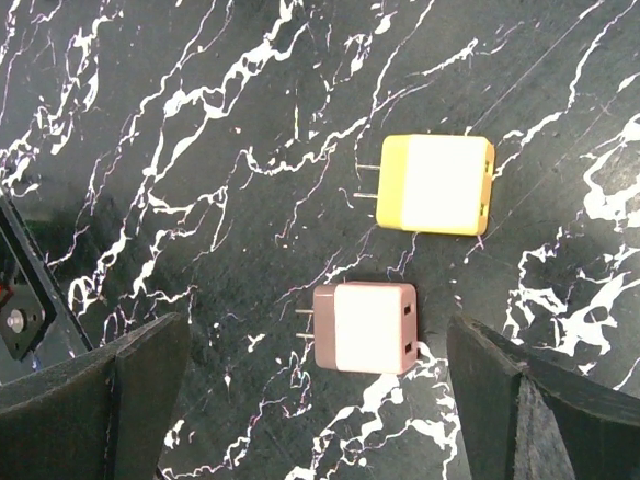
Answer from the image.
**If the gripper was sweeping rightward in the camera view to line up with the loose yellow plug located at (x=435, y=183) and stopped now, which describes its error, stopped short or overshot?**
Stopped short.

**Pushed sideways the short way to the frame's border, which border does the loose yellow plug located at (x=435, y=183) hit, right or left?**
Right.

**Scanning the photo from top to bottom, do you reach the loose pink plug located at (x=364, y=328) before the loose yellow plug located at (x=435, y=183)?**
No.

